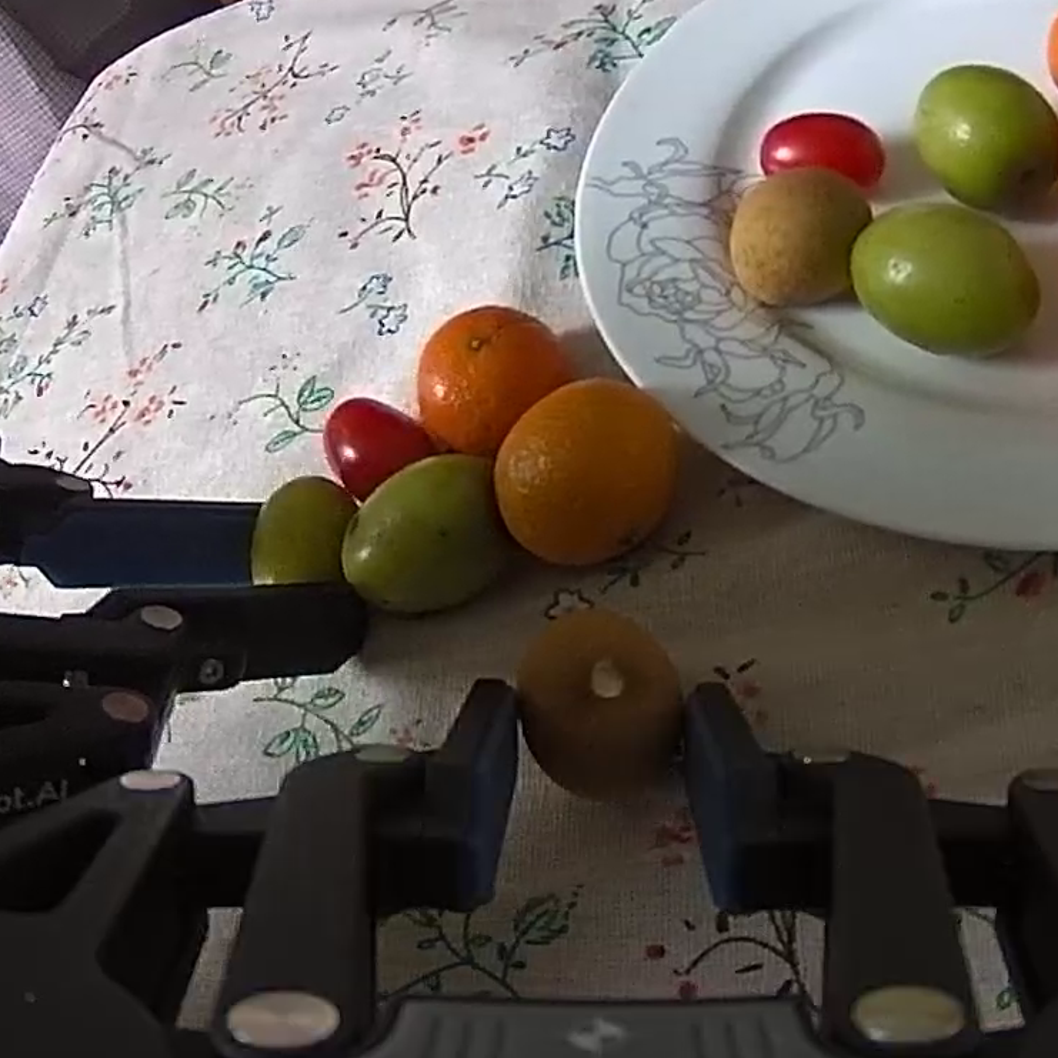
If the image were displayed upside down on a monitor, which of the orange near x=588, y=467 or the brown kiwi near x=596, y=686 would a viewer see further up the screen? the brown kiwi
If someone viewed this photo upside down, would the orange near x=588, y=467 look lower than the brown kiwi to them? yes
